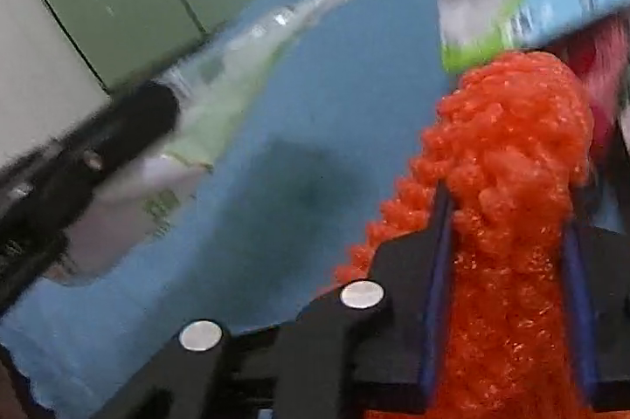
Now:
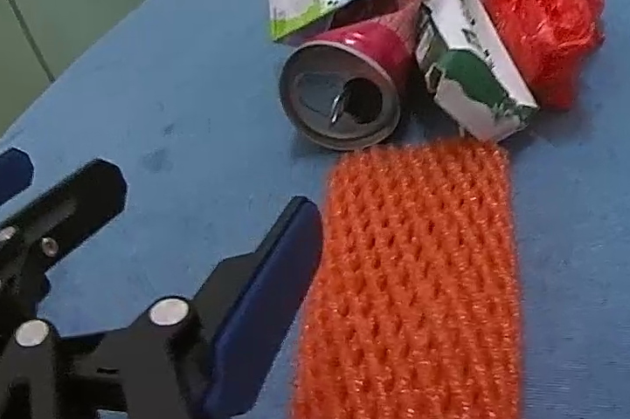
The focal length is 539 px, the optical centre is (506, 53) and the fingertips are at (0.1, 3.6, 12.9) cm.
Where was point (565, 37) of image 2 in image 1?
out of view
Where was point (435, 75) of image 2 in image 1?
out of view
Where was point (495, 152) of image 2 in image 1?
out of view
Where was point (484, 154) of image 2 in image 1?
out of view
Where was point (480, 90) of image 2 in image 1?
out of view
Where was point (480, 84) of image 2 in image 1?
out of view
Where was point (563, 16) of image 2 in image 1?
out of view
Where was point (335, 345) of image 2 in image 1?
out of view
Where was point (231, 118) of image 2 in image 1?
[396, 152]
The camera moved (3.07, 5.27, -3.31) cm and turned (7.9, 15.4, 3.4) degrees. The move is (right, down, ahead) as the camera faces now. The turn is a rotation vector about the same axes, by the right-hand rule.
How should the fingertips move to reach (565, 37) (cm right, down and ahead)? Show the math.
Same point in image 1: out of view, so can't triangulate
Estimated depth ≈ 20.9 cm
Right of the camera = (x - centre x) · depth / focal length = (565 - 506) · 20.9 / 539 = 2.3 cm
Down from the camera = (y - centre y) · depth / focal length = (37 - 53) · 20.9 / 539 = -0.6 cm
Offset = (right, down, depth) - fingertips = (2.3, -0.6, 20.9) - (0.1, 3.6, 12.9) = (2.2, -4.2, 8.0) cm
Between the fingers? no
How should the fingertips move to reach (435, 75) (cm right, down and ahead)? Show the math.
Same point in image 1: out of view, so can't triangulate
Estimated depth ≈ 18.3 cm
Right of the camera = (x - centre x) · depth / focal length = (435 - 506) · 18.3 / 539 = -2.4 cm
Down from the camera = (y - centre y) · depth / focal length = (75 - 53) · 18.3 / 539 = 0.7 cm
Offset = (right, down, depth) - fingertips = (-2.4, 0.7, 18.3) - (0.1, 3.6, 12.9) = (-2.5, -2.9, 5.4) cm
Between the fingers? no
